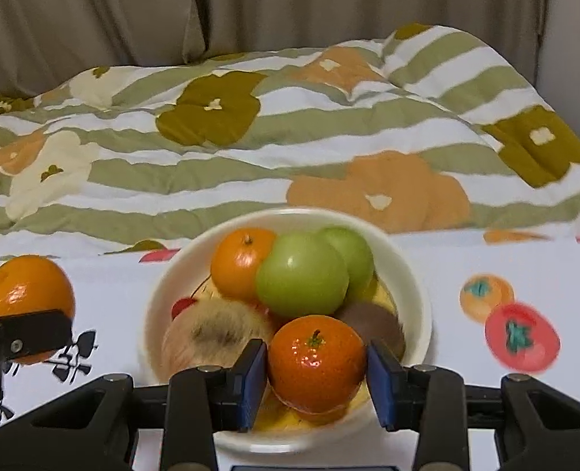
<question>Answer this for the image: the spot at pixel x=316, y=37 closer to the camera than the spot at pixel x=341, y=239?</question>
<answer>No.</answer>
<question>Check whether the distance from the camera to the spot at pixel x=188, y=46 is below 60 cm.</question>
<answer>No.</answer>
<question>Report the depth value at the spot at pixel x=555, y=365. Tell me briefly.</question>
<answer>25.3 cm.</answer>
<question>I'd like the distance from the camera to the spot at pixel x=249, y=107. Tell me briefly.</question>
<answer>Roughly 86.2 cm.</answer>
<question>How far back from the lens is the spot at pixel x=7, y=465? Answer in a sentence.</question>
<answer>The depth is 5.0 cm.</answer>
